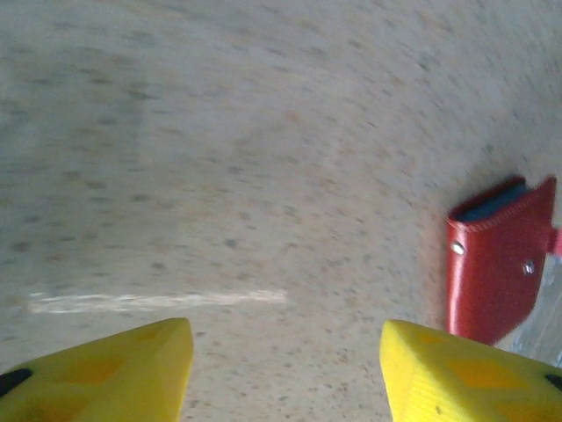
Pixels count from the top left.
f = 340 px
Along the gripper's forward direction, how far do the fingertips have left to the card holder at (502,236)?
about 95 mm

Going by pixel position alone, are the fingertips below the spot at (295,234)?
yes

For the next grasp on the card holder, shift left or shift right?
right

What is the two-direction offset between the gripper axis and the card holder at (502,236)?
119 mm right; 25 mm down

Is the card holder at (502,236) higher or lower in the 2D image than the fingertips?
higher

